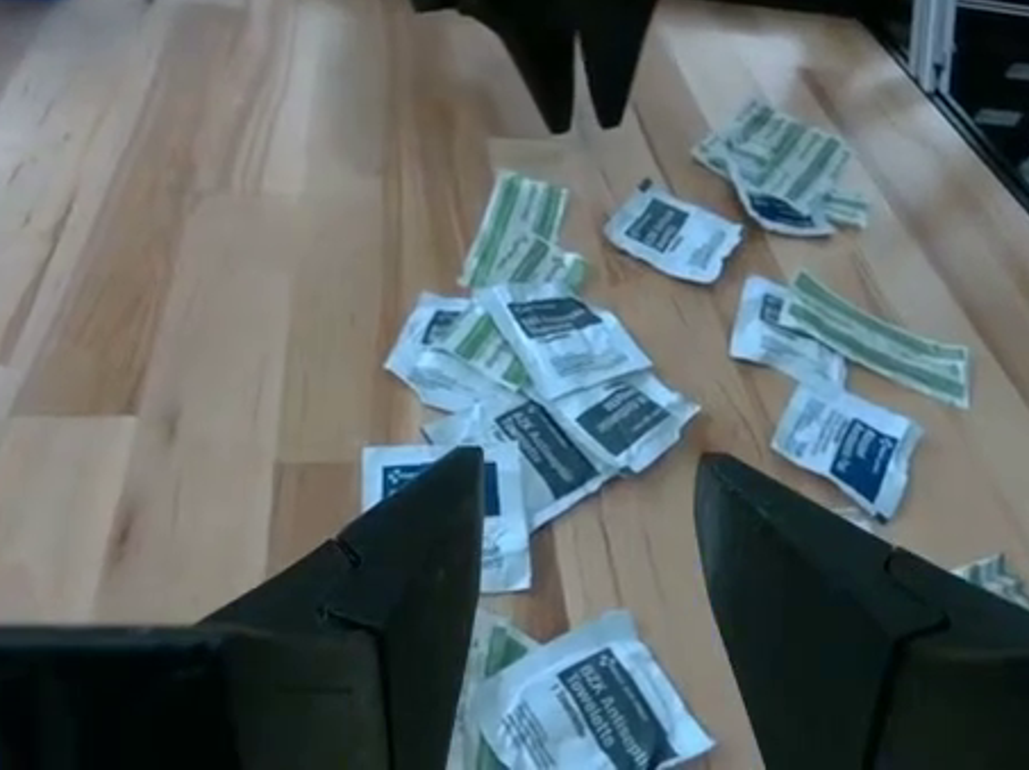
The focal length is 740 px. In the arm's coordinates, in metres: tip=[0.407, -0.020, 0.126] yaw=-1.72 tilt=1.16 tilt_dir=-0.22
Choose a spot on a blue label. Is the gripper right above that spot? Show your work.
Blue label: at (864, 450)
Where the gripper would land: (503, 766)
Offset right in the image ≈ 0.135 m
Offset up in the image ≈ 0.114 m
Image right, in the arm's axes = (cos(yaw), sin(yaw)) = (cos(-1.72), sin(-1.72)) = (-0.149, -0.989)
Image up, in the arm's axes = (-sin(yaw), cos(yaw)) = (0.989, -0.149)
Move = offset right × image right + offset up × image up = 0.135 × (-0.149, -0.989) + 0.114 × (0.989, -0.149) = (0.093, -0.151) m
Goal = tip + move = (0.407, -0.020) + (0.093, -0.151) = (0.500, -0.171) m
Length of the move = √(0.093² + (-0.151)²) = 0.177 m
Lined up (within 0.02 m)? 0.177 ≥ 0.02, so no
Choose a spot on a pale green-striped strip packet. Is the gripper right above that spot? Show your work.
Pale green-striped strip packet: at (525, 201)
Where the gripper would land: (503, 766)
Offset right in the image ≈ 0.001 m
Offset up in the image ≈ 0.237 m
Image right, in the arm's axes = (cos(yaw), sin(yaw)) = (cos(-1.72), sin(-1.72)) = (-0.149, -0.989)
Image up, in the arm's axes = (-sin(yaw), cos(yaw)) = (0.989, -0.149)
Move = offset right × image right + offset up × image up = 0.001 × (-0.149, -0.989) + 0.237 × (0.989, -0.149) = (0.234, -0.036) m
Goal = tip + move = (0.407, -0.020) + (0.234, -0.036) = (0.641, -0.056) m
Length of the move = √(0.234² + (-0.036)²) = 0.237 m
Lined up (within 0.02 m)? 0.237 ≥ 0.02, so no
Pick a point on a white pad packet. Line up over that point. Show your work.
White pad packet: at (578, 709)
Where the gripper would land: (503, 766)
Offset right in the image ≈ 0.019 m
Offset up in the image ≈ 0.013 m
Image right, in the arm's axes = (cos(yaw), sin(yaw)) = (cos(-1.72), sin(-1.72)) = (-0.149, -0.989)
Image up, in the arm's axes = (-sin(yaw), cos(yaw)) = (0.989, -0.149)
Move = offset right × image right + offset up × image up = 0.019 × (-0.149, -0.989) + 0.013 × (0.989, -0.149) = (0.010, -0.021) m
Goal = tip + move = (0.407, -0.020) + (0.010, -0.021) = (0.417, -0.041) m
Length of the move = √(0.010² + (-0.021)²) = 0.023 m
Lined up before moving (within 0.02 m)? 0.023 ≥ 0.02, so no
